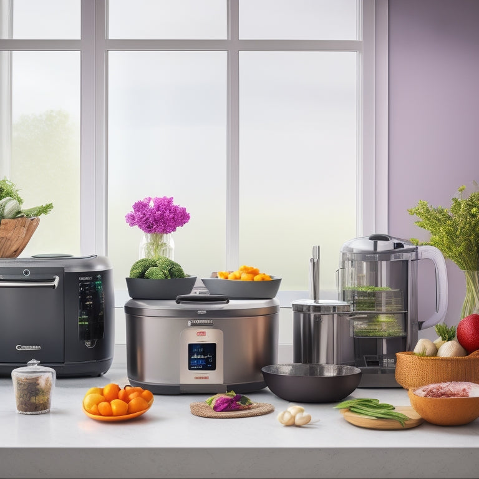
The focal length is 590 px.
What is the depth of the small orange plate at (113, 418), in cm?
130.4
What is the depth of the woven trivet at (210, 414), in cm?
138.7
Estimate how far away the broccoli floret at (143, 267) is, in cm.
166.9
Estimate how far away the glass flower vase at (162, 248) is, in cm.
185.2
